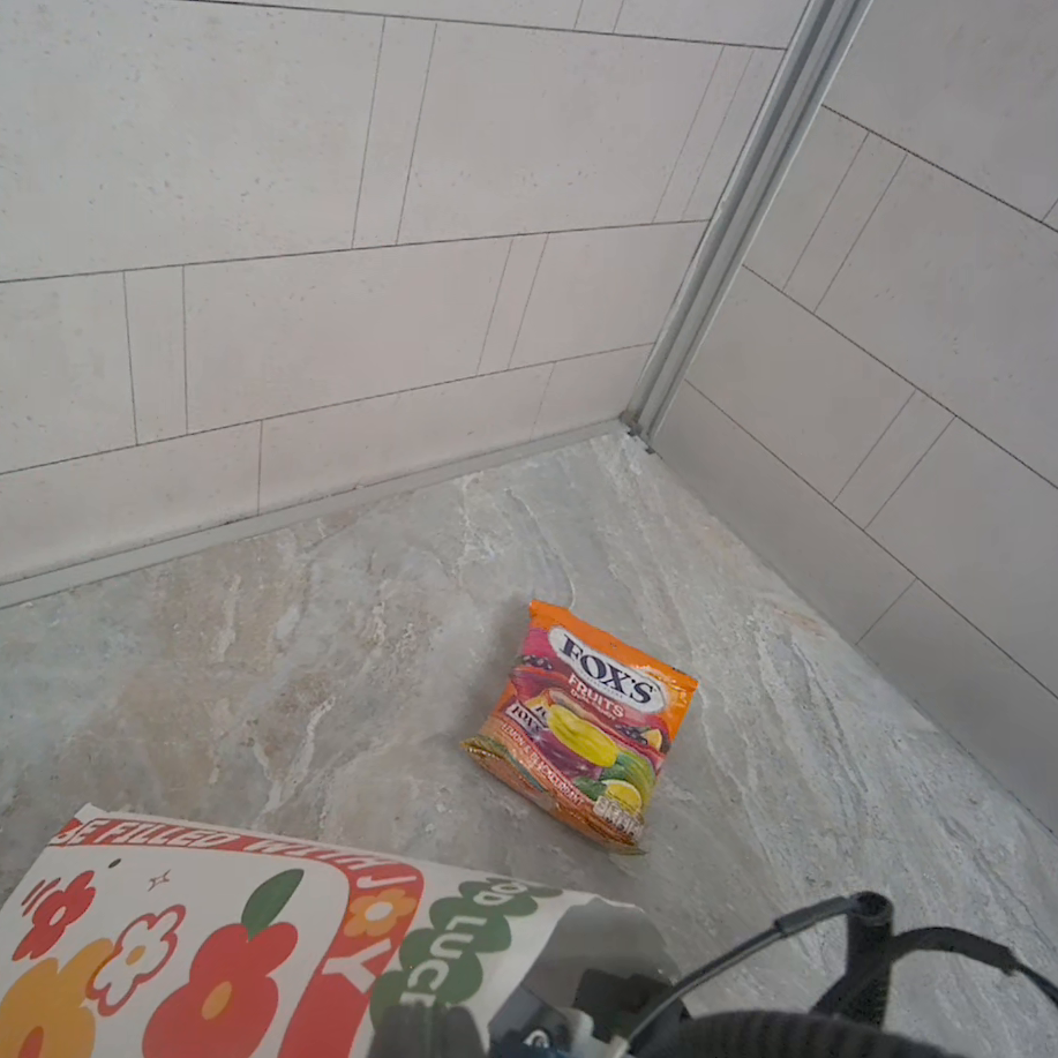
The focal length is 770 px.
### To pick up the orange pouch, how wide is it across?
0.115m

